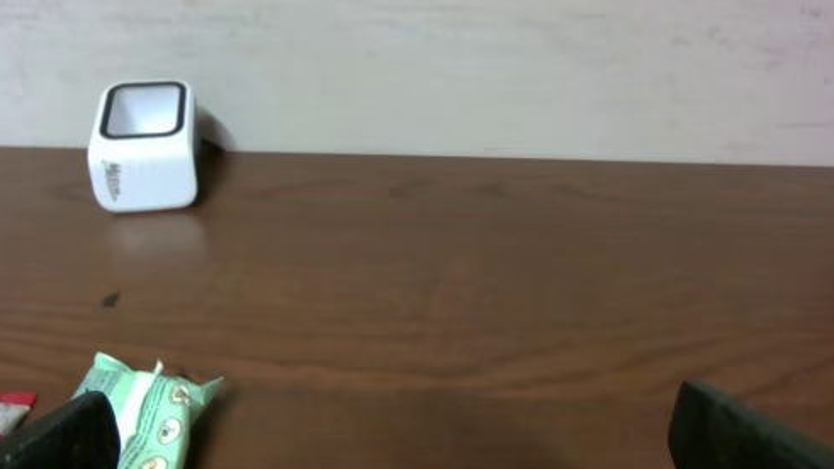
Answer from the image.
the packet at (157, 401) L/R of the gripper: Left
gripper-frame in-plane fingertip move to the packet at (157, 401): 0.113 meters left, 0.117 meters down
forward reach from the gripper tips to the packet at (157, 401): 0.141 meters
